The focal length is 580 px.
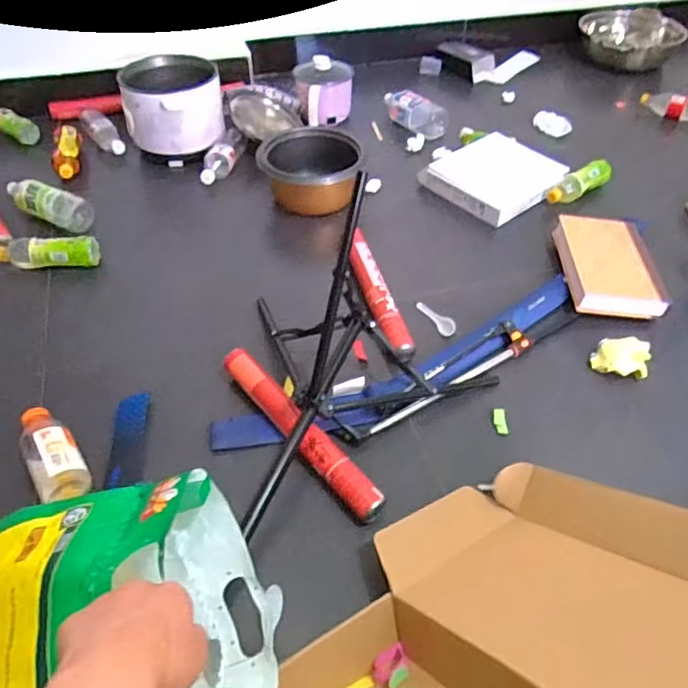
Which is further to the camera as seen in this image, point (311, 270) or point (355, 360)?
point (311, 270)

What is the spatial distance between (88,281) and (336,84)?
0.930 metres

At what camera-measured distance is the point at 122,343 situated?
117.0 cm

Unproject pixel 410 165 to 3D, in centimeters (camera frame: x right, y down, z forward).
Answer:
(18.0, -48.2, 156.9)

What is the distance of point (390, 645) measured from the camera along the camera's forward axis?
2.332 feet

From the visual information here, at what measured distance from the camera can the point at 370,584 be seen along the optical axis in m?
0.785

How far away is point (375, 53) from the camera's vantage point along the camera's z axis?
210.5 centimetres

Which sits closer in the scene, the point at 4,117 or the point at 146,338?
the point at 146,338

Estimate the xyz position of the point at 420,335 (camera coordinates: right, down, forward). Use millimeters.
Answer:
(150, -17, 1141)

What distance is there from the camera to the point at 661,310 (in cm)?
112.5

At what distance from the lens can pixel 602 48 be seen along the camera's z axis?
6.867 ft

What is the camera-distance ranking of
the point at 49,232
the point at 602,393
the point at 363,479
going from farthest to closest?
the point at 49,232 → the point at 602,393 → the point at 363,479

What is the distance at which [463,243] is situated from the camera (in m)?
1.364

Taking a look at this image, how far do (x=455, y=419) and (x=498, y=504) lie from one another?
0.171 metres

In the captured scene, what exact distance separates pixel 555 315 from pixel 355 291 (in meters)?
0.400

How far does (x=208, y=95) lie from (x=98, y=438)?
3.110 ft

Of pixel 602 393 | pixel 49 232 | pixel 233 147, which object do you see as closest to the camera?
pixel 602 393

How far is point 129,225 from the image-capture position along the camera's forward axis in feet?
4.511

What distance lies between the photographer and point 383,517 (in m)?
0.871

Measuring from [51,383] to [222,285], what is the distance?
0.411m

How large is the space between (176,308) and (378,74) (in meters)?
1.305

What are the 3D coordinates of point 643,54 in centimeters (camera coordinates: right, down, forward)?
(107.0, -103.5, 207.8)

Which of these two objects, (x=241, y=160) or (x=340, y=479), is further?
(x=241, y=160)
